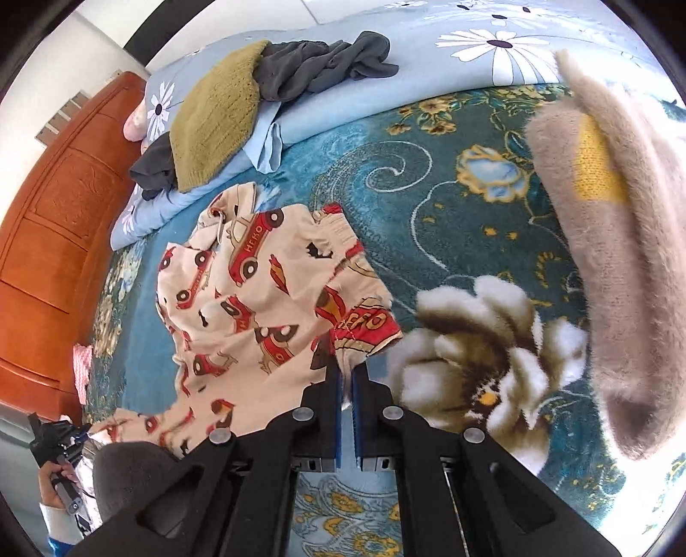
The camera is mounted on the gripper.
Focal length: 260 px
the spot at pixel (464, 352) z distance from camera: 167 millimetres
the spot at pixel (181, 152)/the spot at pixel (426, 207) farther from lens: The spot at pixel (181, 152)
the spot at pixel (460, 478) range from camera: 56 millimetres
proximity winner the spot at pixel (196, 199) vs the spot at pixel (158, 118): The spot at pixel (196, 199)
depth to the spot at pixel (209, 150): 364 millimetres
